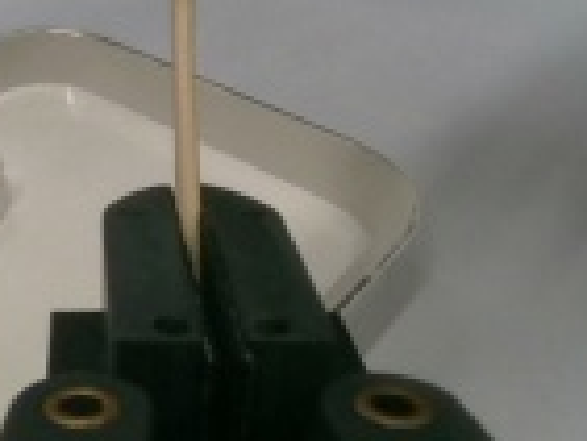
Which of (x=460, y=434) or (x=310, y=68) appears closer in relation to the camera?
(x=460, y=434)

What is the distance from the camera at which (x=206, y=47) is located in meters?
0.337

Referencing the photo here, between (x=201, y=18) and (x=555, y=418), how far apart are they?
0.206m

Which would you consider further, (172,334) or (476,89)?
(476,89)

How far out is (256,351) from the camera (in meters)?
0.074

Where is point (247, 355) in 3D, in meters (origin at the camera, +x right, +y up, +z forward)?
(-0.004, -0.011, 0.074)

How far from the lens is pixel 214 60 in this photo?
0.330m

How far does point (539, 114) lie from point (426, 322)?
11.8cm

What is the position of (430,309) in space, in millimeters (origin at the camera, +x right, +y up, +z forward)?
(33, -22, 240)

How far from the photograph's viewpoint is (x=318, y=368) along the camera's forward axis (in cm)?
7.5

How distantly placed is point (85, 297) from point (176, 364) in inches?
5.96

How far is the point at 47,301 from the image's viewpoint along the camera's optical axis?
217 millimetres

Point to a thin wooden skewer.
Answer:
(176, 27)

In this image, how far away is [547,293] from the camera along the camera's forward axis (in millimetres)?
252

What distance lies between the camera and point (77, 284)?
224mm

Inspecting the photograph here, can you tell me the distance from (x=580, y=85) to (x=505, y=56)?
0.092 feet

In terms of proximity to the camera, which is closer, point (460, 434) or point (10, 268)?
point (460, 434)

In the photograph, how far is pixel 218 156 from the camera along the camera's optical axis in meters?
0.277
